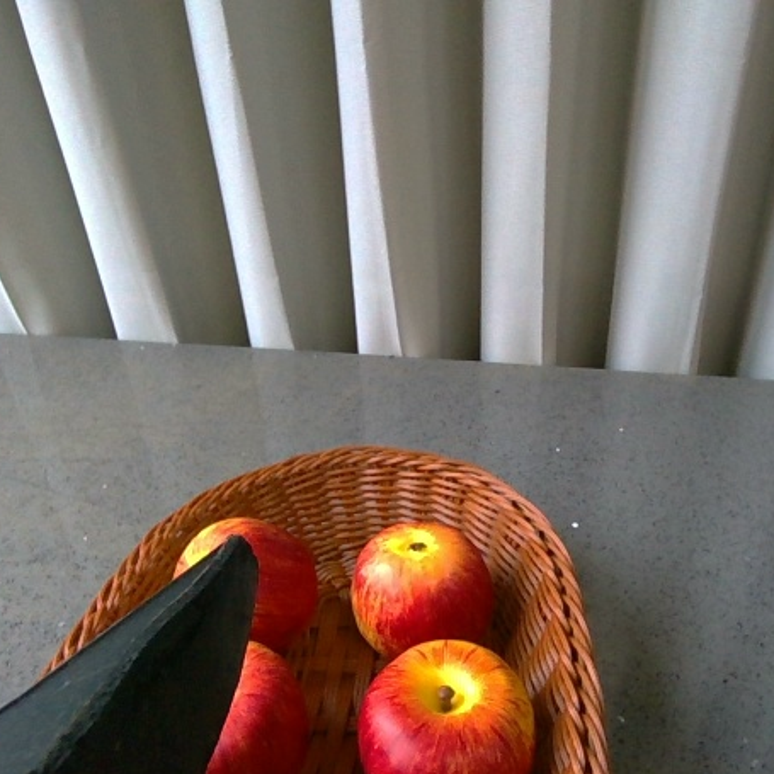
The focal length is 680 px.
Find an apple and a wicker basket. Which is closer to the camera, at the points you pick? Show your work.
Apple: at (421, 587), depth: about 32.1 cm
Wicker basket: at (334, 497), depth: about 42.7 cm
Compare the depths: 32.1 < 42.7
Closer: apple
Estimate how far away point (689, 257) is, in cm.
59.2
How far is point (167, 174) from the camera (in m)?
0.647
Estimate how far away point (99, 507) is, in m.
0.497
